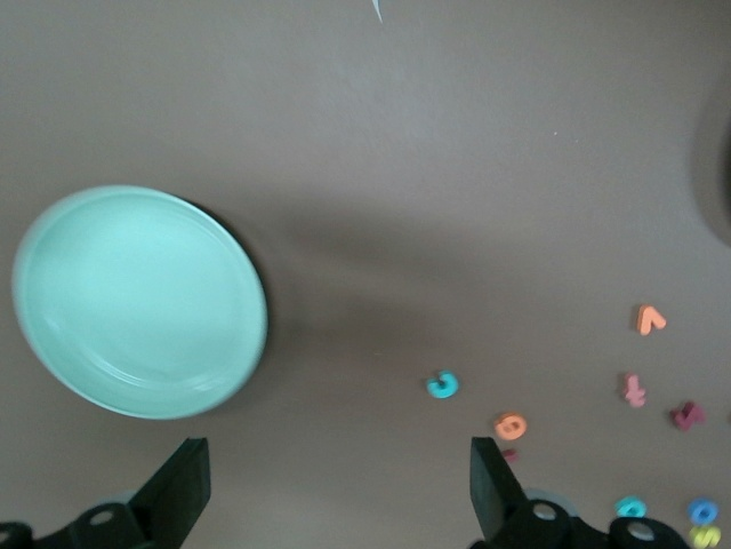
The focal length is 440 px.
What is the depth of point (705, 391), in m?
0.413
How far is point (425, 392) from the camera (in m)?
0.410
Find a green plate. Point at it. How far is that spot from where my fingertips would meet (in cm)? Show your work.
Where the fingertips would meet: pixel (341, 447), depth: about 16.4 cm
Green plate: pixel (141, 305), depth: about 38.0 cm
Forward = object depth - fingertip depth = 38.0 - 16.4 = 21.6 cm
Right of the fingertips: about -18.6 cm
Down from the fingertips: about -3.9 cm
Distance = sqrt(forward^2 + right^2 + down^2) = sqrt(21.6^2 + (-18.6)^2 + (-3.9)^2) = 28.8 cm
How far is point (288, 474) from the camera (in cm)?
43.3
